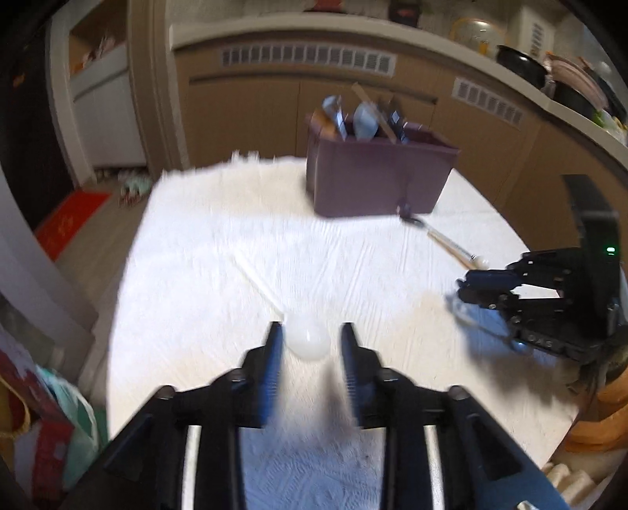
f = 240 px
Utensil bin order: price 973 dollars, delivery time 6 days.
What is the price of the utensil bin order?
The price is 973 dollars.
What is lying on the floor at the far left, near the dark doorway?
It is a red mat.
Can you tell if the point at x=436, y=411 is closer to the camera than the point at x=273, y=434? Answer yes or no.
yes
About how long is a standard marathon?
About 42.2 kilometres
Which is closest to the camera between the point at x=339, y=63 and the point at x=444, y=399?
the point at x=444, y=399
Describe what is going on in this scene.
Black gripper jaws reach over a table with a white cover, where a white spoon lies between them. A purple bin full of utensils stands at the back of the table, and another black robotic gripper is on the right. Brown cabinets and a counter with pots and bowls are in the background.
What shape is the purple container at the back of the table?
Rectangular, like a box
What's the camera's distance to the white plastic spoon at pixel x=308, y=341?
18.7 cm
